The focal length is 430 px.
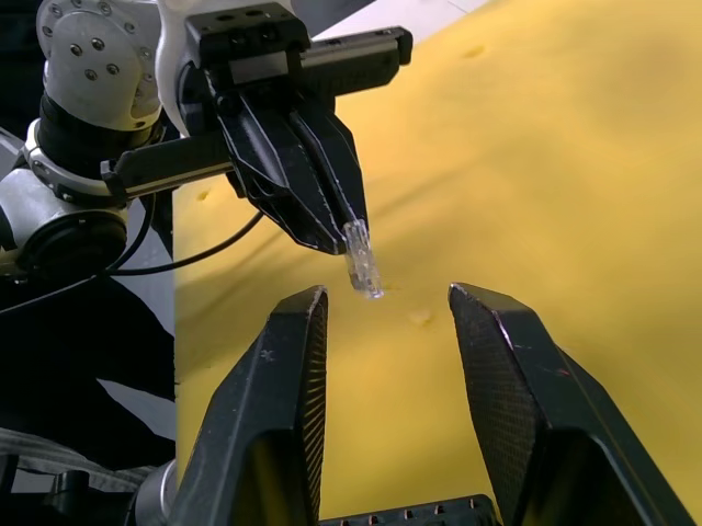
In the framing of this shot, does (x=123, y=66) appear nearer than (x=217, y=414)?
No

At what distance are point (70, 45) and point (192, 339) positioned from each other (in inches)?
8.52

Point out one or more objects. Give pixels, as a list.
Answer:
- small clear fuse (361, 260)

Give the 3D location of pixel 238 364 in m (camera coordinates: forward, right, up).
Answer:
(0.068, -0.018, -0.016)

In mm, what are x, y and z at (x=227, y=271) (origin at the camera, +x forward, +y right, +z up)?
(358, -102, -8)

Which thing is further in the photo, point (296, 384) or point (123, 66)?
point (123, 66)

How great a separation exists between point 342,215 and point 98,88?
0.167 metres

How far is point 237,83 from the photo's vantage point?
0.442ft

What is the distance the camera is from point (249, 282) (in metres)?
0.341

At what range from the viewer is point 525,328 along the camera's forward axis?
0.071 metres

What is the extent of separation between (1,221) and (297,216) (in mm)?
242

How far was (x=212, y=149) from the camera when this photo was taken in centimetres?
15.1

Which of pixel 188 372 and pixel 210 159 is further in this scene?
pixel 188 372

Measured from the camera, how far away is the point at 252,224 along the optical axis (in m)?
0.362

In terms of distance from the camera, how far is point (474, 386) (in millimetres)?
85

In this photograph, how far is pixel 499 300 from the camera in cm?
8.2

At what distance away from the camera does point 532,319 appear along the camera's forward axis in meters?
0.073

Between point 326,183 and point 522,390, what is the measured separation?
73 mm
